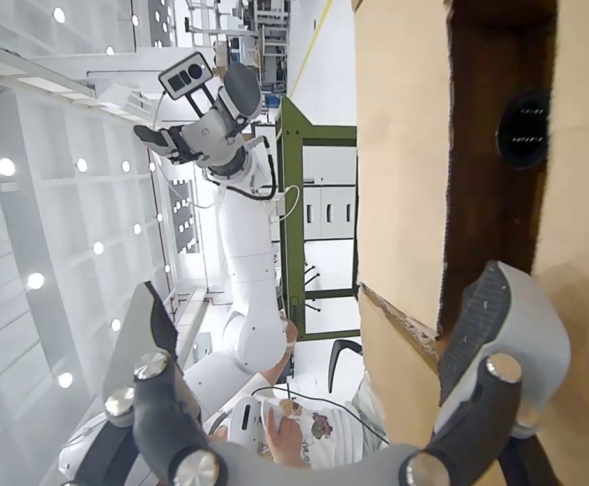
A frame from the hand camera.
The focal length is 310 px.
Which is nearer to us in this shot, the spot at 14,348 or the spot at 104,186?
Between the spot at 14,348 and the spot at 104,186, the lens is nearest to the spot at 14,348.
Let me know the depth of the spot at 19,150.
From the viewpoint of this photo, the spot at 19,150 is 4.57 metres away.
Need the closer of the spot at 91,72 and the spot at 400,240 to the camera.
The spot at 91,72 and the spot at 400,240 differ in depth, and the closer of them is the spot at 400,240.
How much distance separates the camera from the spot at 380,49?
The estimated depth of the spot at 380,49 from the camera is 0.19 metres.
Checking: how far is the spot at 182,246 from my camera right now?
Along the camera's viewing axis, the spot at 182,246 is 7.04 metres out.
How far is the spot at 91,72 located from the spot at 380,49?
Taking depth into account, the spot at 91,72 and the spot at 380,49 are 6.57 metres apart.
What is the direct line distance between the spot at 104,186 and the spot at 400,240?
Measured in 3D, the distance from the spot at 104,186 to the spot at 400,240 is 6.77 metres.
